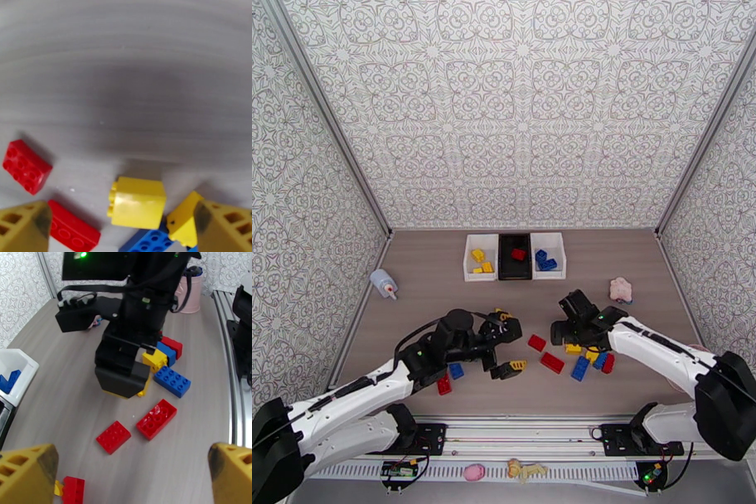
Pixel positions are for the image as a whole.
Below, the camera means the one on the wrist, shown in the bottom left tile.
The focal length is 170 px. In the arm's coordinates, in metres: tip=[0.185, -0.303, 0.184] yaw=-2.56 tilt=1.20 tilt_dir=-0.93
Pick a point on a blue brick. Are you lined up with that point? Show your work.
Blue brick: pixel (172, 381)
Spot straight below the gripper: (148, 480)
Gap right in the picture ≈ 0.054 m
Gap up in the picture ≈ 0.163 m
Picture right, in the arm's axes = (cos(yaw), sin(yaw)) = (cos(-2.56), sin(-2.56)) = (-0.836, -0.549)
Picture up, in the arm's axes = (-sin(yaw), cos(yaw)) = (0.549, -0.836)
Move = gap right × picture right + gap up × picture up = 0.054 × (-0.836, -0.549) + 0.163 × (0.549, -0.836) = (0.044, -0.166) m
Goal = tip + move = (0.185, -0.303) + (0.044, -0.166) = (0.229, -0.469) m
Distance to move = √(0.044² + (-0.166)²) = 0.172 m
Lined up (within 0.02 m)? 0.172 ≥ 0.02, so no
